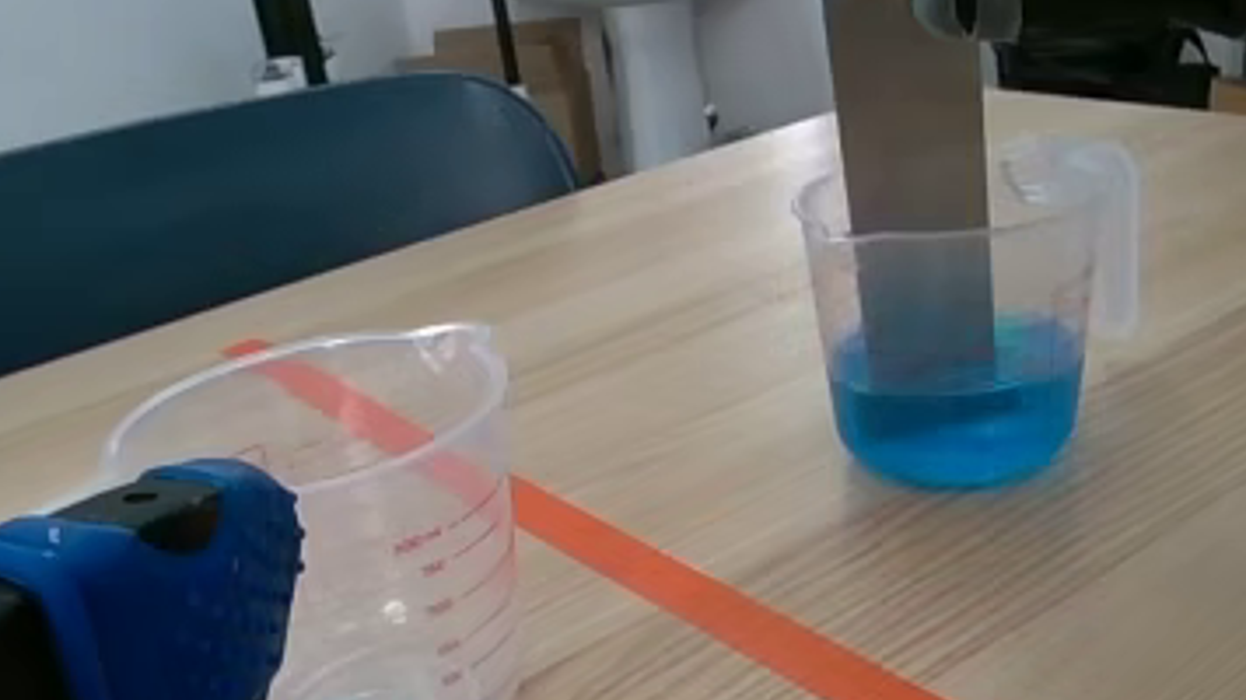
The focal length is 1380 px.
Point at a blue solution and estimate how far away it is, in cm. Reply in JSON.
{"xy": [988, 425], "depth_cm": 41.0}
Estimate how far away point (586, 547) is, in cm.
42.4
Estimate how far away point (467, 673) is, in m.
0.323
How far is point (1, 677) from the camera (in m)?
0.083
